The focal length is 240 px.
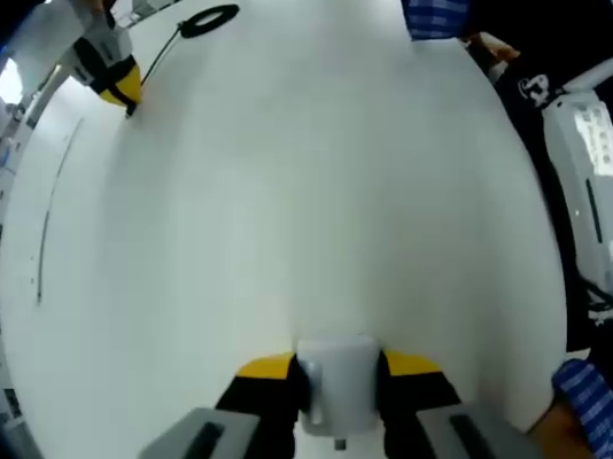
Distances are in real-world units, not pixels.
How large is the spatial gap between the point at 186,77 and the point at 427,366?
1.046 feet

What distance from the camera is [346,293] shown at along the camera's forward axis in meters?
0.13

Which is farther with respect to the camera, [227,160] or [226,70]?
[226,70]

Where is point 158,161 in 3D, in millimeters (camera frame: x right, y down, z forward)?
(-127, -59, 173)

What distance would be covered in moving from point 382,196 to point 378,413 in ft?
0.39

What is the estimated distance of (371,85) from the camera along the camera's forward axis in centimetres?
17.0

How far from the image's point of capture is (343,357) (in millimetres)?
87

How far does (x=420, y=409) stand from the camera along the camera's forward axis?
0.06m

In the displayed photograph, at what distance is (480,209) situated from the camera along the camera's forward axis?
132 millimetres

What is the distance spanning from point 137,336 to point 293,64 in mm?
261

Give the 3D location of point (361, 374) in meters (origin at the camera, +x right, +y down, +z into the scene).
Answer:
(0.021, 0.059, 0.084)

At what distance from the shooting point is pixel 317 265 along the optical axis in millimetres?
135

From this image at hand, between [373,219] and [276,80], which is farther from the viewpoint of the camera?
[276,80]

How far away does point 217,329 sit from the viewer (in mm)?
131

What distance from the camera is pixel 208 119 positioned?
178 millimetres

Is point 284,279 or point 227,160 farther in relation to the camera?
point 227,160

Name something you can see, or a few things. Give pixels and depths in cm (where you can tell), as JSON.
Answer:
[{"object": "black cable", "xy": [168, 45]}, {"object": "coil", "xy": [210, 20]}, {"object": "white charger adapter", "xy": [338, 386], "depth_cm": 8.2}]

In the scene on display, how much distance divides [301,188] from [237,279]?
0.07 meters
